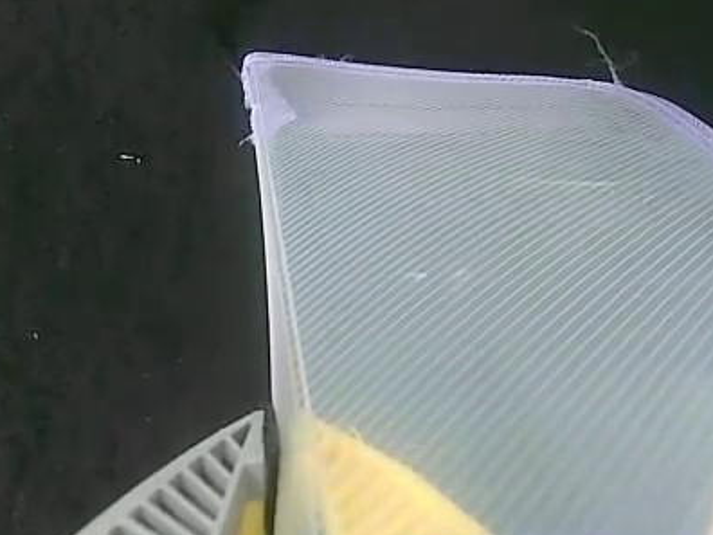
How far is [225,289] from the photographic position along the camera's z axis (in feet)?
0.832

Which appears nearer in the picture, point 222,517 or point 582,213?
point 222,517

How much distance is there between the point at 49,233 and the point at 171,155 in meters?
0.043

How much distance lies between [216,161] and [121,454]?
96mm

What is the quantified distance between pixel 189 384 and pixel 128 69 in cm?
9.7

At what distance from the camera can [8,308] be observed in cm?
24.9

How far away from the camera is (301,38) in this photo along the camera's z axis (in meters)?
0.248

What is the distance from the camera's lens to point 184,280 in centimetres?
25.2

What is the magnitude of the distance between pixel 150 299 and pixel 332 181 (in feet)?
0.289

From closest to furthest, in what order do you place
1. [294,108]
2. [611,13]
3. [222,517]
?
[222,517]
[294,108]
[611,13]

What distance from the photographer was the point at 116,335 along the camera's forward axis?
0.253 metres

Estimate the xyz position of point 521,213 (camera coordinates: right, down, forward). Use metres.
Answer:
(0.039, -0.013, 0.196)

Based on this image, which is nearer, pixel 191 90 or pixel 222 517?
pixel 222 517

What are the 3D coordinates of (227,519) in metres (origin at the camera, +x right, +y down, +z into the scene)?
(-0.014, 0.027, 0.088)

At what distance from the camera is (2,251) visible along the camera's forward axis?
24.8 centimetres

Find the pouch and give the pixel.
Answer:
(564, 350)

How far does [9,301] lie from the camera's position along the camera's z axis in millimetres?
249

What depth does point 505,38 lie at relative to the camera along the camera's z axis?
9.96 inches
